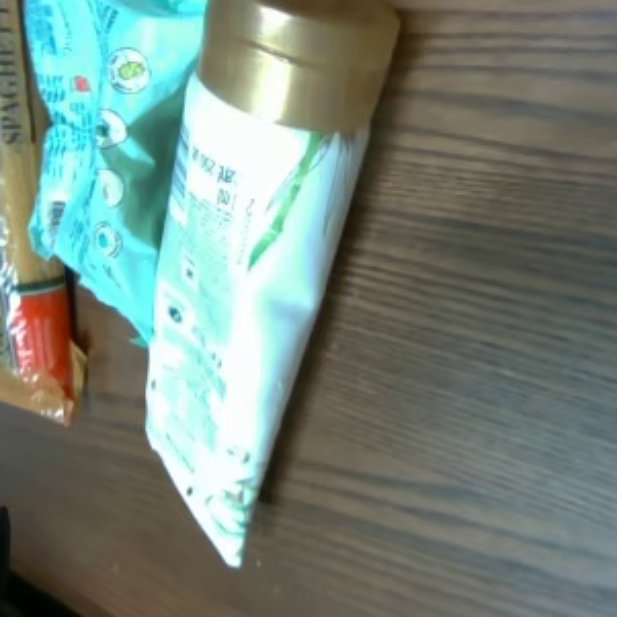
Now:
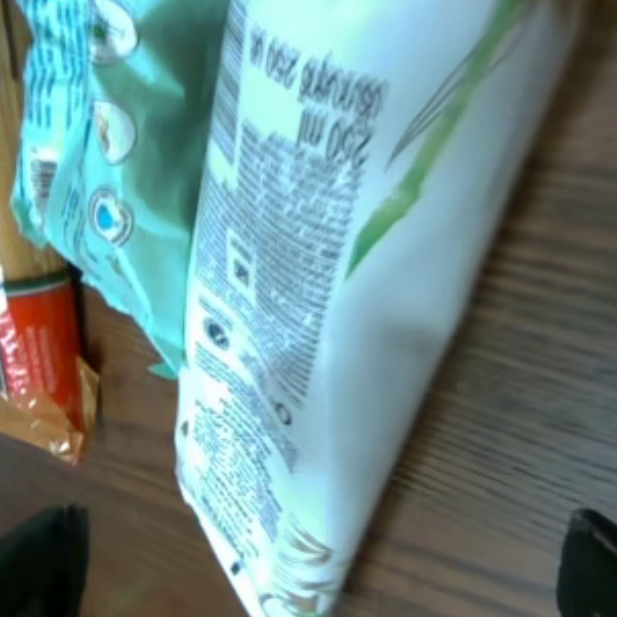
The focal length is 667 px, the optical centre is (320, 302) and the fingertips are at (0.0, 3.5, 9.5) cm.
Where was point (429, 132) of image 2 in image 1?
[283, 198]
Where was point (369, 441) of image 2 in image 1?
[269, 376]
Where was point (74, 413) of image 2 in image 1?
[67, 385]
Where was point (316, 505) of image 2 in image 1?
[239, 421]
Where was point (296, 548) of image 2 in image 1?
[227, 454]
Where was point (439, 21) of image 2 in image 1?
[283, 147]
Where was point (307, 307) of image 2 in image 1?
[226, 292]
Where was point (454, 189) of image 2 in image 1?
[300, 227]
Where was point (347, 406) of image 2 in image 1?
[253, 352]
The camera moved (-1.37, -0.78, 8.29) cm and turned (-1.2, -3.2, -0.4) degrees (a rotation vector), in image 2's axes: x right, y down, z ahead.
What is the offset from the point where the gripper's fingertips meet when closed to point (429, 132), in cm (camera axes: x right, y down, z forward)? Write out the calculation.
In image 1: (283, 198)
Lens distortion: small
Without the rotation = (283, 198) rotated by (1.2, 3.2, 0.4) degrees = (321, 184)
Parallax in x = 321 - 429 = -108 px
Pixels from centre = 321 - 320 = 1 px
Depth = (focal length * move right - pixels from centre * move ahead) / parallax = (667 * (-1.37) - 1 * 8.29) / (-108) = (-913.79 - 8.29) / (-108) = -922.08 / (-108) = 8.5 cm
Right of the camera = (x - centre x) * depth / focal length = (429 - 320) * 8.5 / 667 = 1.4 cm
Down from the camera = (y - centre y) * depth / focal length = (132 - 302) * 8.5 / 667 = -2.2 cm
Offset = (right, down, depth) - fingertips = (1.4, -2.2, 8.5) - (0.0, 3.5, 9.5) = (1.4, -5.7, -1.0) cm
Would closing now pinch that exact spot? no
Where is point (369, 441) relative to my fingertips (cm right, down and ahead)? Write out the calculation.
In image 1: (269, 376)
Lens distortion: small
Without the rotation = (269, 376) rotated by (1.2, 3.2, 0.4) degrees = (306, 361)
Parallax in y = 361 - 441 = -80 px
Pixels from centre = 361 - 302 = 59 px
Depth = (focal length * move down - pixels from centre * move ahead) / parallax = (667 * (-0.78) - 59 * 8.29) / (-80) = (-520.26 - 489.11) / (-80) = -1009.37 / (-80) = 12.6 cm
Right of the camera = (x - centre x) * depth / focal length = (369 - 320) * 12.6 / 667 = 0.9 cm
Down from the camera = (y - centre y) * depth / focal length = (441 - 302) * 12.6 / 667 = 2.6 cm
Offset = (right, down, depth) - fingertips = (0.9, 2.6, 12.6) - (0.0, 3.5, 9.5) = (0.9, -0.9, 3.1) cm
Would closing now pinch that exact spot? no
